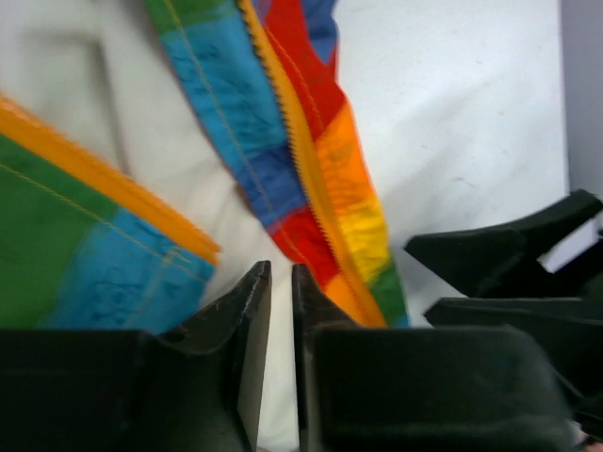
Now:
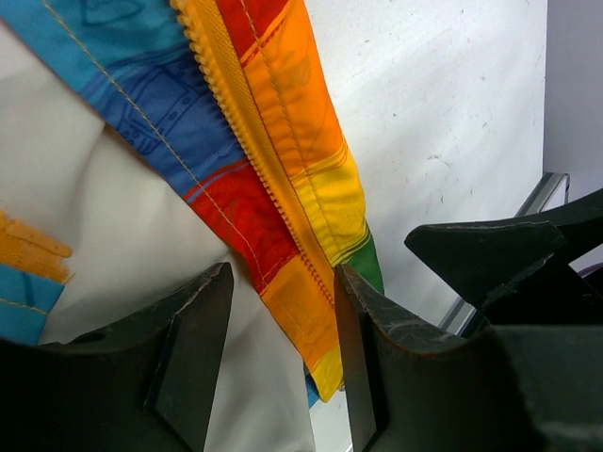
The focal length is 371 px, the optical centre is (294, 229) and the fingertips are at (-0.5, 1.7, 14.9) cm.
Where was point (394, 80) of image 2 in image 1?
[423, 119]
